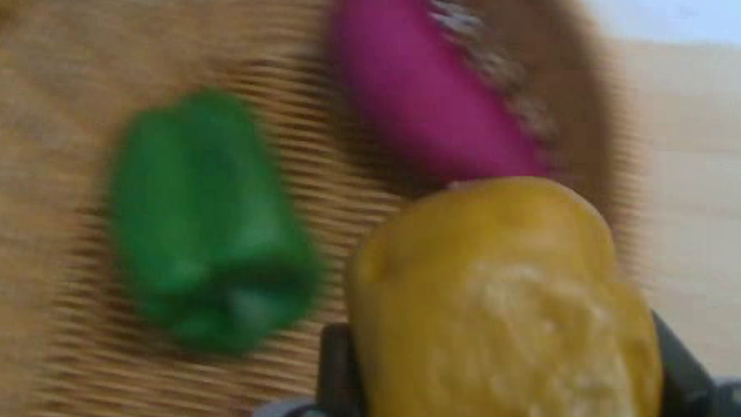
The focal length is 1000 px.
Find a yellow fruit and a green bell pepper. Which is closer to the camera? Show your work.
Yellow fruit: pixel (507, 361), depth ≈ 14.6 cm
Green bell pepper: pixel (208, 220), depth ≈ 32.8 cm
Compare the depths: 14.6 < 32.8
Answer: yellow fruit
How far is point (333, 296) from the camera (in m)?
0.374
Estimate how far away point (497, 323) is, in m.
0.149
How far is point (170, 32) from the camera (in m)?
0.417
